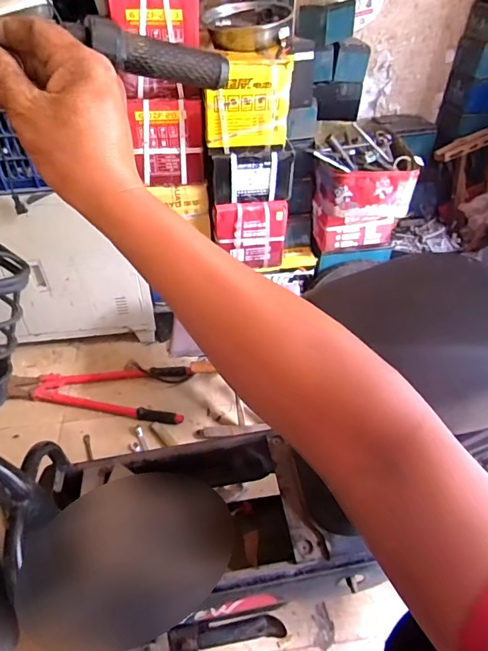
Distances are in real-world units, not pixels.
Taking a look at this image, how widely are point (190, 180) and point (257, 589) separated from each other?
0.924 m

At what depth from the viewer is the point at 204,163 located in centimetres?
111.2

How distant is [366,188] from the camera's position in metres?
1.152

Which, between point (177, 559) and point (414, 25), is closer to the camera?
point (177, 559)

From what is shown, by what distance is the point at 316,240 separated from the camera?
1.323 meters

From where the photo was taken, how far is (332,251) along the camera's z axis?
51.43 inches

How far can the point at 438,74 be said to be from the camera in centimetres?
157.5

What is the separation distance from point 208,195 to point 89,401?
0.697 meters

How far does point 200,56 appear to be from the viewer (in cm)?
42.1

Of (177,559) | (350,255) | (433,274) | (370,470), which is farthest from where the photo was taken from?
(350,255)

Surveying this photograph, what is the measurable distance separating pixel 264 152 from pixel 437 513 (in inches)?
39.24

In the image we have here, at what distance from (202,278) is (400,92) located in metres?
1.617

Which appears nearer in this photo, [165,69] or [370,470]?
[370,470]

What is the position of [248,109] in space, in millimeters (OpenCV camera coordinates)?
(10, -495, 1000)

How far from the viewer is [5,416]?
1244 millimetres

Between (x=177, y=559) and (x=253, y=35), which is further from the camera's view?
(x=253, y=35)

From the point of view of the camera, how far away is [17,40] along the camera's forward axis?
0.289 metres

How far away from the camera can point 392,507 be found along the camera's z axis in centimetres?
26.4

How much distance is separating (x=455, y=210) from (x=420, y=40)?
602mm

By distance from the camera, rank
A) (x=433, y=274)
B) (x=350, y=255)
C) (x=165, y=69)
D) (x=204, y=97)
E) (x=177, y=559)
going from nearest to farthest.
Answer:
1. (x=165, y=69)
2. (x=433, y=274)
3. (x=177, y=559)
4. (x=204, y=97)
5. (x=350, y=255)

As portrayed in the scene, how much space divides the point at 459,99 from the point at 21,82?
1.645 m

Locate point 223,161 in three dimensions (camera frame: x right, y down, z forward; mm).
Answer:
(-51, -406, 1077)

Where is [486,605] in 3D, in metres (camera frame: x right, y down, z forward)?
(0.115, 0.133, 0.214)
